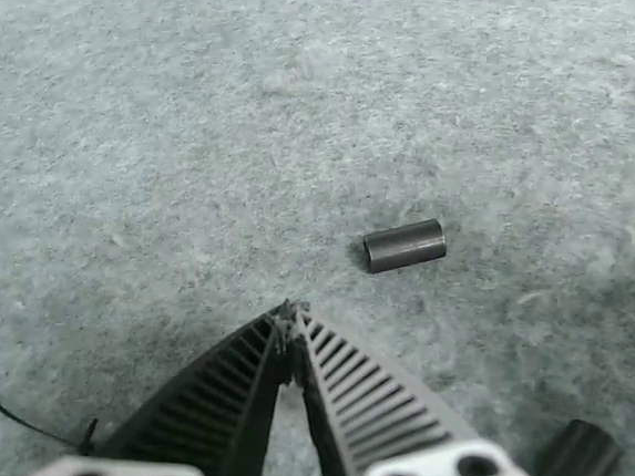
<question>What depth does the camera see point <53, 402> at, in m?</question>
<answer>Its depth is about 0.21 meters.</answer>
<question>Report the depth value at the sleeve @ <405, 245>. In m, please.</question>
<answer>Looks like 0.22 meters.</answer>
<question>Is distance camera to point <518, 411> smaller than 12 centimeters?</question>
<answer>no</answer>
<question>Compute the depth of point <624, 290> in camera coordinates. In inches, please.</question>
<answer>About 8 inches.</answer>
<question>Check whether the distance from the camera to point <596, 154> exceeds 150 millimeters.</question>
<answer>yes</answer>
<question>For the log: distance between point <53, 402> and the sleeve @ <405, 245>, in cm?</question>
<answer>It's about 16 centimeters.</answer>
